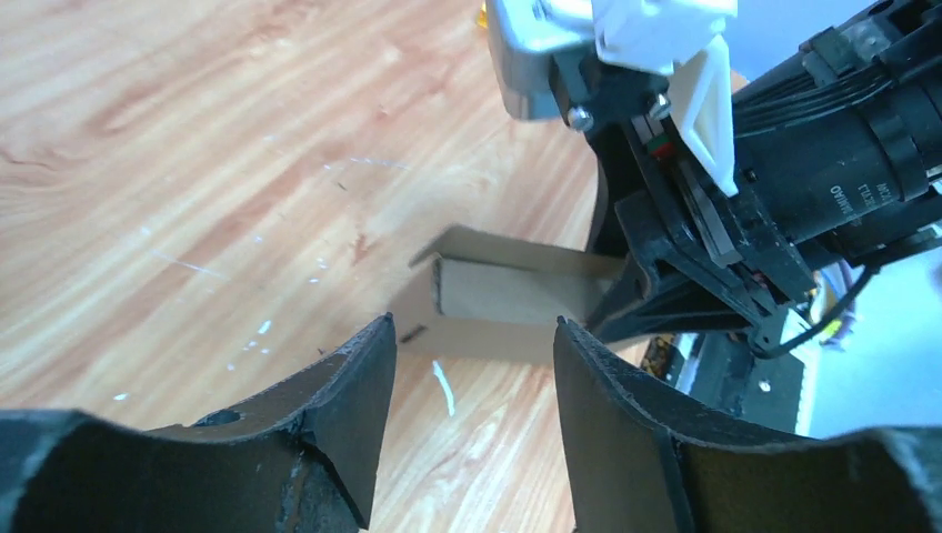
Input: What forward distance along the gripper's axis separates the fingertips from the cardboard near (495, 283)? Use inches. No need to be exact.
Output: Estimated 2 in.
